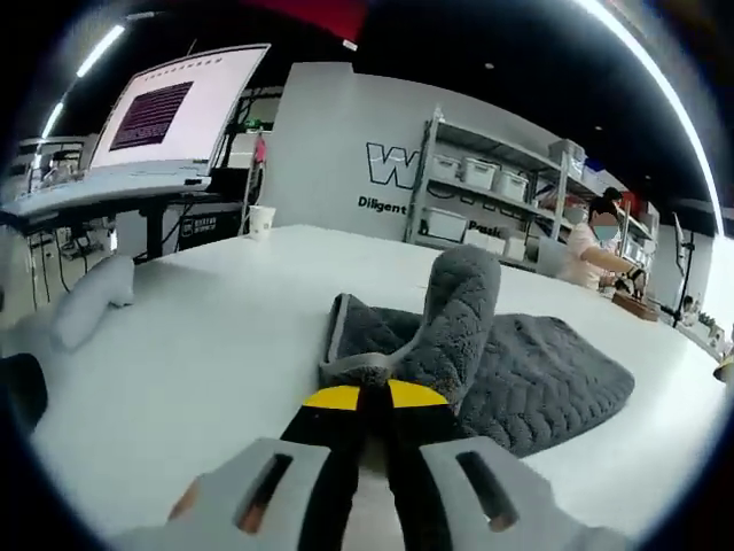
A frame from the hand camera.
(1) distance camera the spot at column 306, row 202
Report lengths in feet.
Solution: 8 feet
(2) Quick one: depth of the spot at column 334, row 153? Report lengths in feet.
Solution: 7 feet
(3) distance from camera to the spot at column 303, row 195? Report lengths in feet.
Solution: 8 feet
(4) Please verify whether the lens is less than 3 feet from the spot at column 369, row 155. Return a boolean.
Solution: false
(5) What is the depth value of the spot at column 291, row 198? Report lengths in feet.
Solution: 8 feet
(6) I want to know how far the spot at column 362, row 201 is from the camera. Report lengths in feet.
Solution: 7 feet
